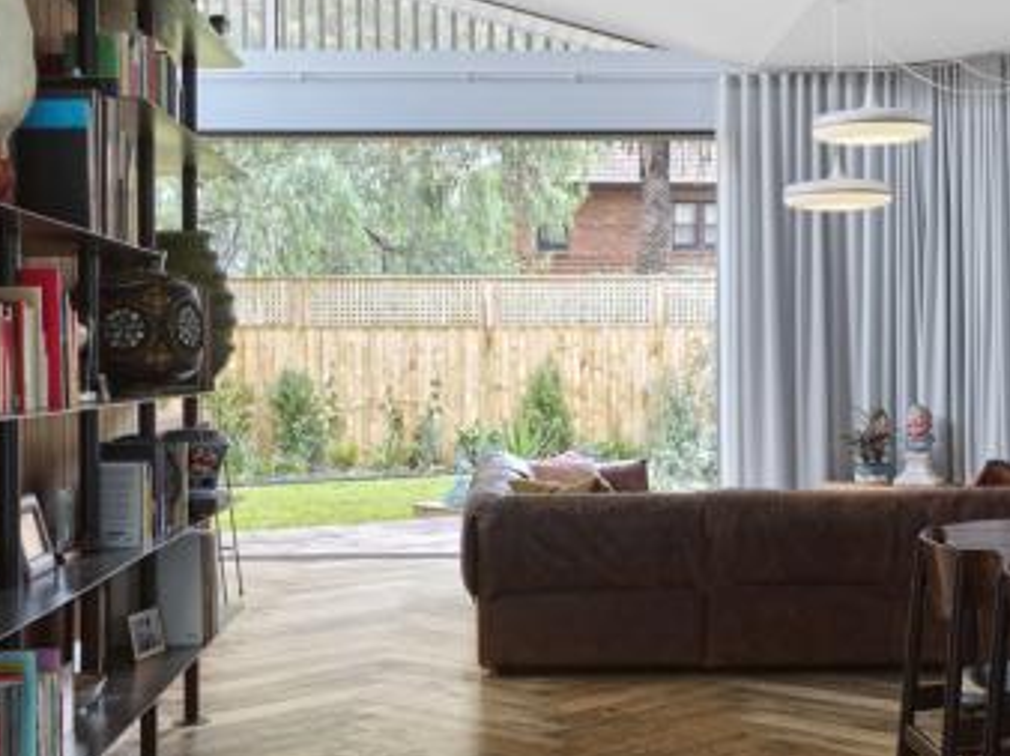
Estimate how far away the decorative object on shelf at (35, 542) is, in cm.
324.6
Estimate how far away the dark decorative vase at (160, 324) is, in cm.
348.0
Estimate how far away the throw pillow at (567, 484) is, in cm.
586.3
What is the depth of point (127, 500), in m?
3.654
